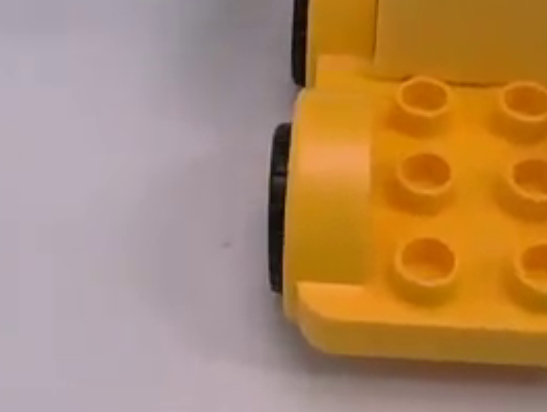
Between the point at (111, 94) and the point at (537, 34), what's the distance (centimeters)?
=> 8.5
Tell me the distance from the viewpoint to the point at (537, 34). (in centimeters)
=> 12.8
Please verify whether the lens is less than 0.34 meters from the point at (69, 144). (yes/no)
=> yes
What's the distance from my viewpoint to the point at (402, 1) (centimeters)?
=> 12.8
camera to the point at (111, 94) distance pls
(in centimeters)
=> 16.9
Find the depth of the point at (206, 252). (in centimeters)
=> 14.3
